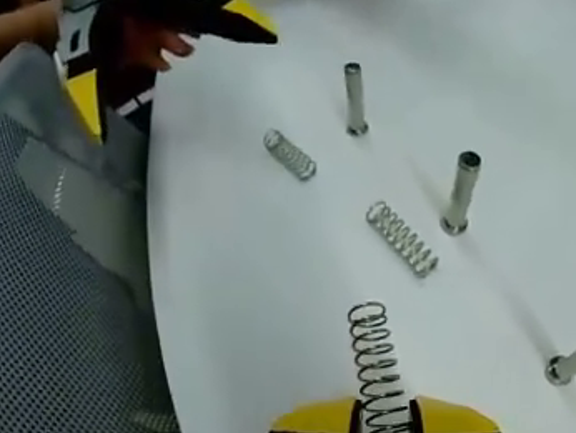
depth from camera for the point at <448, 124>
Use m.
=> Its depth is about 0.254 m.
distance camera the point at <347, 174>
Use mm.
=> The depth is 244 mm.
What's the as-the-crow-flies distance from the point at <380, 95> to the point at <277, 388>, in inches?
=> Around 9.8 in, point to point.
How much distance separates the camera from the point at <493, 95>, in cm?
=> 26.8 cm.
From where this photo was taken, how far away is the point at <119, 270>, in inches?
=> It's about 11.3 in away.
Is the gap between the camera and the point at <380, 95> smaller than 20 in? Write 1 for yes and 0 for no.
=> 1
